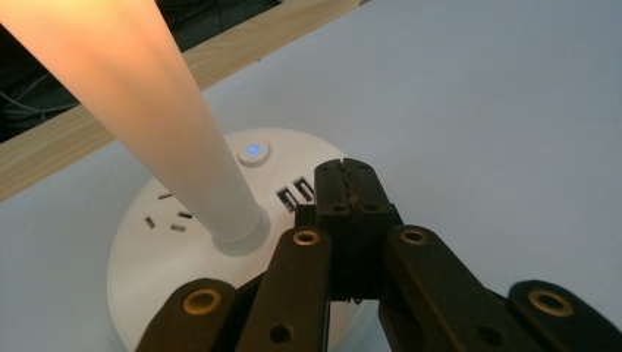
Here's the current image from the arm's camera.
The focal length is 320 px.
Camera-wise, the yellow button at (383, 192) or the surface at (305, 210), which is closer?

I can't tell, because I don't see any yellow button.

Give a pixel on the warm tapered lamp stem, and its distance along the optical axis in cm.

(176, 123), 7.1 cm

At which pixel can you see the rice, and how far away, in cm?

I can't find the rice in this picture.

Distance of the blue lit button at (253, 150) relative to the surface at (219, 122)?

Estimated: 7.2 cm.

